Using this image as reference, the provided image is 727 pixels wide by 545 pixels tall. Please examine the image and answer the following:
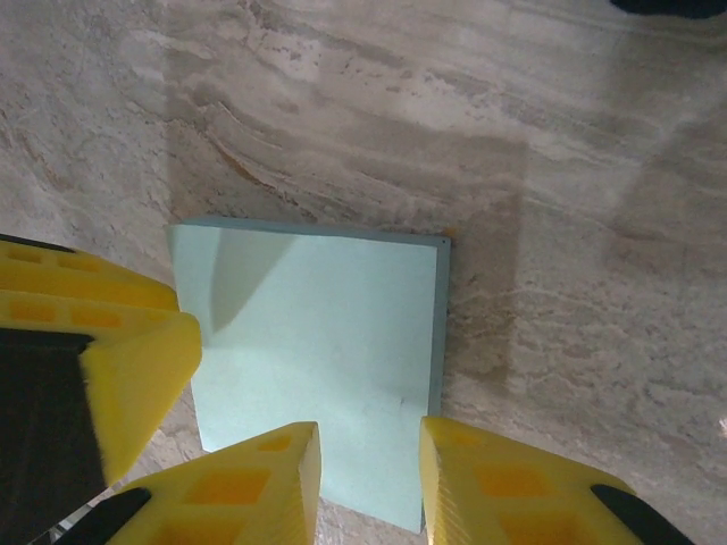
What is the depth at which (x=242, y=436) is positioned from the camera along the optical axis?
136 mm

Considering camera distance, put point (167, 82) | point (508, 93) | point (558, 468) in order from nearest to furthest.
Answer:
point (558, 468)
point (508, 93)
point (167, 82)

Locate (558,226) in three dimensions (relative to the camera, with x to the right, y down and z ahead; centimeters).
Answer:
(4.0, -0.9, 9.1)

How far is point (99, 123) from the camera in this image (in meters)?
0.15

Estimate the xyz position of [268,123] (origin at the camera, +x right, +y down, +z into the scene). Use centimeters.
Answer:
(-2.6, -4.0, 11.7)

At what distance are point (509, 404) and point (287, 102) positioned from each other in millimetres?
93

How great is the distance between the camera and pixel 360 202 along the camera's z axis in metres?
0.11

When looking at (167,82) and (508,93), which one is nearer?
(508,93)

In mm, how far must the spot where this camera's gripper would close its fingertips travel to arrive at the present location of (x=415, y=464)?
21

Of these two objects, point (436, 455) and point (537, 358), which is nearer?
point (436, 455)

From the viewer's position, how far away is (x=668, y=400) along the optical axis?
89mm

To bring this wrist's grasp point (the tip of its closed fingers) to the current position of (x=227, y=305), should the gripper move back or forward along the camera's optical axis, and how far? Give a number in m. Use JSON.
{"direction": "forward", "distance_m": 0.031}

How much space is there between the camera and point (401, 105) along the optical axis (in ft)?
0.33

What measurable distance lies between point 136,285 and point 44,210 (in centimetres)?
8.1

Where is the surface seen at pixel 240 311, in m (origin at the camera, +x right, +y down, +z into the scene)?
(-0.035, 0.011, 0.123)

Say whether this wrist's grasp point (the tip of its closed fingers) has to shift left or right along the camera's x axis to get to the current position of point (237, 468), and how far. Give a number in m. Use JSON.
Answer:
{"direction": "left", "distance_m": 0.022}

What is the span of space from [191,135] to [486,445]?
0.377 ft

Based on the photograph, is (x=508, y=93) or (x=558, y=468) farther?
(x=508, y=93)

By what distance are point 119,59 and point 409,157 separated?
0.10m

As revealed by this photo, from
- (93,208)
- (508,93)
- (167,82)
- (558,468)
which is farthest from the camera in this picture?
(93,208)

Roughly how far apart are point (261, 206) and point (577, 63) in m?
0.08

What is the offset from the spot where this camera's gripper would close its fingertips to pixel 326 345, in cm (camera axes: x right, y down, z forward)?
(-1.1, -1.7, 1.7)

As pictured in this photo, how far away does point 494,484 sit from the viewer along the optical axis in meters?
0.07

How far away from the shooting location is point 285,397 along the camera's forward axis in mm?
122

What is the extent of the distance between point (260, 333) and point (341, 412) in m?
0.03

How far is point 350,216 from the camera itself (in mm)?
113

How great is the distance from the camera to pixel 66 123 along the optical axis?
6.18 inches
